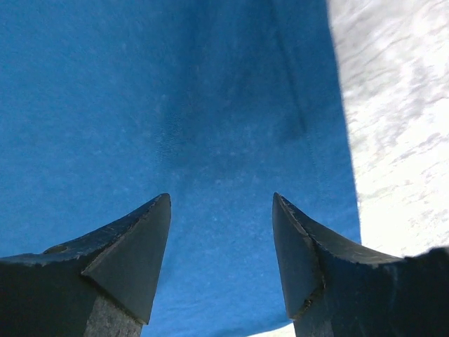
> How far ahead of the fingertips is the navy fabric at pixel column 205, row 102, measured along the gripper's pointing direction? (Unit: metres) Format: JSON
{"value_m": 0.043}
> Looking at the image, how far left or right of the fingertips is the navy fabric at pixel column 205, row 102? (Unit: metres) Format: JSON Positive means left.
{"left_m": 0.009}
